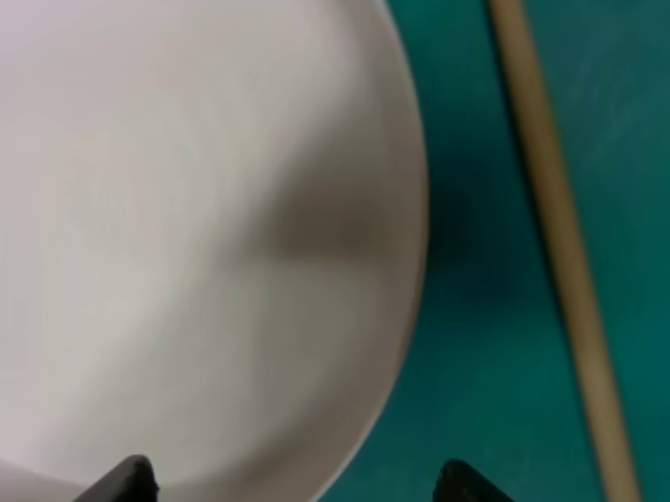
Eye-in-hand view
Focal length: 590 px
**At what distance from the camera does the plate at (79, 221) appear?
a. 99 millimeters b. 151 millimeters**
b. 151 millimeters

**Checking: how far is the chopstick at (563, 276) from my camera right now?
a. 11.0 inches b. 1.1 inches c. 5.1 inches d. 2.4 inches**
c. 5.1 inches

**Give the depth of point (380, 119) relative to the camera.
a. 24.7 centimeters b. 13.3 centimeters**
b. 13.3 centimeters

